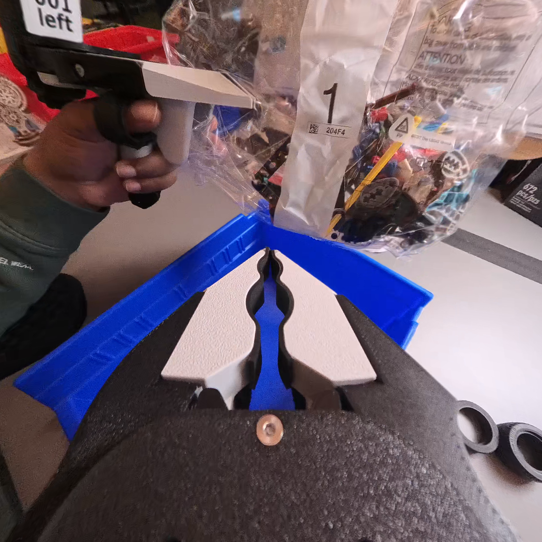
The grey table near (475, 337) and point (360, 323): which one is nearer to the camera?
=> Measured from the camera, the closer of the grey table near (475, 337) and point (360, 323) is point (360, 323).
Which is more close to camera, the blue plastic bin near (337, 272) or point (413, 273)?
=> For the blue plastic bin near (337, 272) versus point (413, 273), closer to the camera is the blue plastic bin near (337, 272).
Between the blue plastic bin near (337, 272) and point (405, 150), how far is it, in meters?
=> The distance of point (405, 150) from the blue plastic bin near (337, 272) is about 0.151 m.
Give an estimate of the distance between the grey table near (475, 337) and point (396, 153). Answer in meters.
=> Taking depth into account, the grey table near (475, 337) and point (396, 153) are 0.274 m apart.
Estimate the real-world distance between point (503, 389) and point (20, 100). Answer in meters.
=> As the crow flies, point (503, 389) to point (20, 100) is 0.938 m.
What distance separates point (503, 389) from the camera, in meters?
=> Point (503, 389) lies at roughly 0.247 m from the camera.
distance camera point (396, 153)
Answer in meters.
=> Measured from the camera, point (396, 153) is 0.134 m away.
How far away from the viewer does point (39, 38) sit, in meters?
=> Point (39, 38) is at a depth of 0.151 m.
